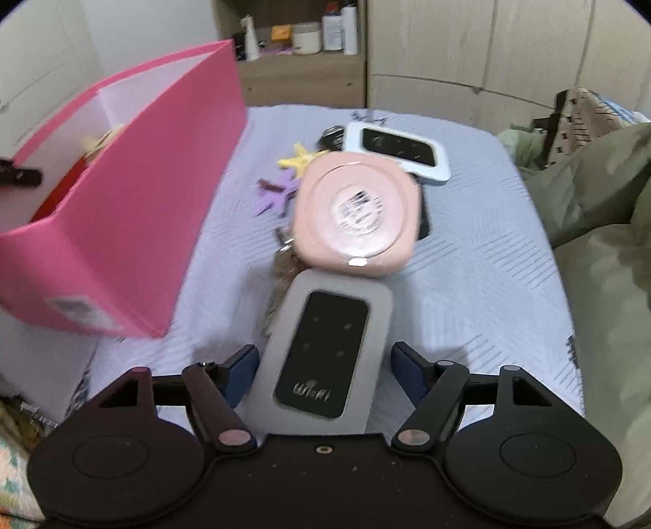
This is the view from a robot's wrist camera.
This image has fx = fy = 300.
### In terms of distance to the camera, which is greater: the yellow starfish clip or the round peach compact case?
the yellow starfish clip

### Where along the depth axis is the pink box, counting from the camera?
11.5 cm

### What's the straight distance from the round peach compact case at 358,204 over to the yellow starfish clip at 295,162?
11.6 cm

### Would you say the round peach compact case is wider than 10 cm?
no

